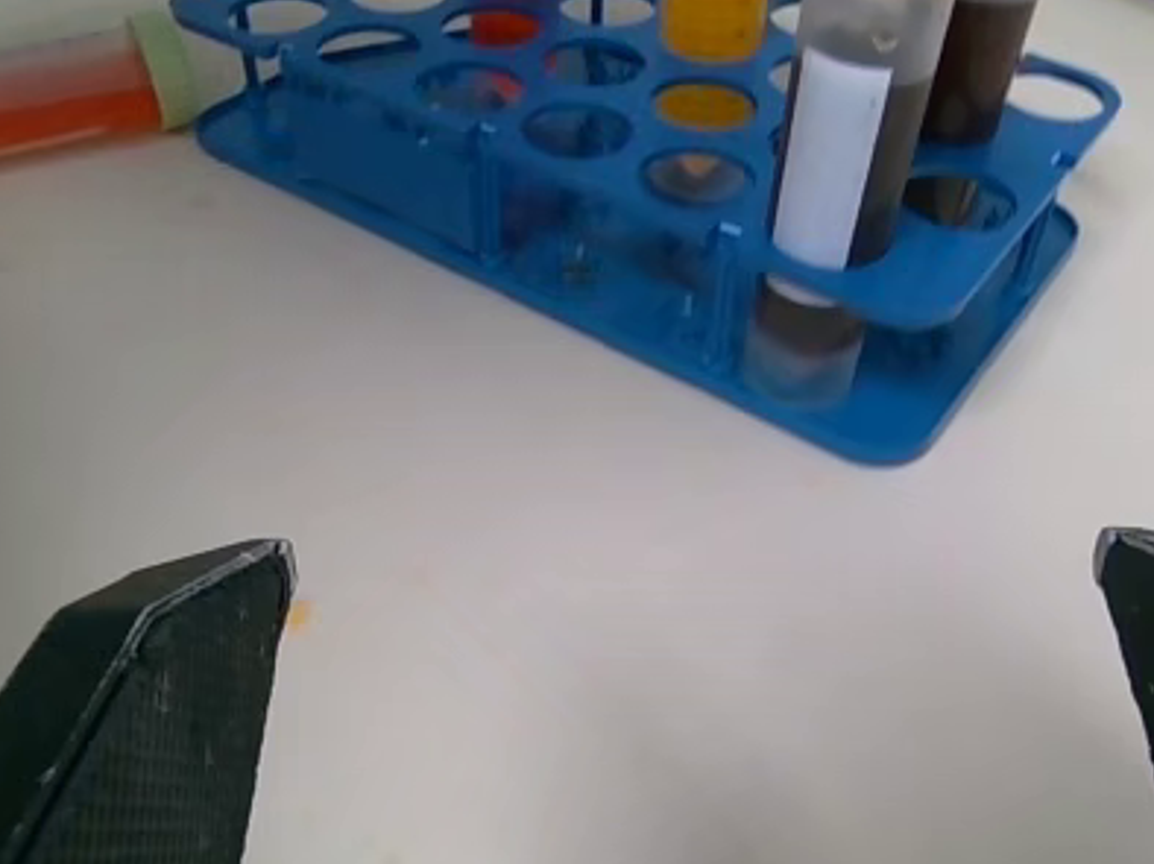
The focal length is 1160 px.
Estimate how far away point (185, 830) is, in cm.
7.6
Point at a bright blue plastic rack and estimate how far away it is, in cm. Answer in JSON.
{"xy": [516, 162], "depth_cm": 27.4}
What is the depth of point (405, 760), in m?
0.207
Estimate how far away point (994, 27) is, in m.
0.253
